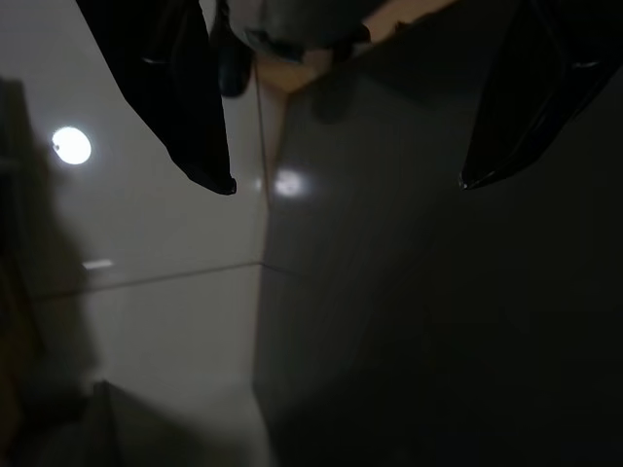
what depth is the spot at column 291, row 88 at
26.5in
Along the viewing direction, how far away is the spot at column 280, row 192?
27.2in
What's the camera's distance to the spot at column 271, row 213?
28.4in
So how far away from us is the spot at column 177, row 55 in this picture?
2.7in
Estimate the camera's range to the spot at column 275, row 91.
26.6in
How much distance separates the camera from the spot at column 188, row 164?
3.5in
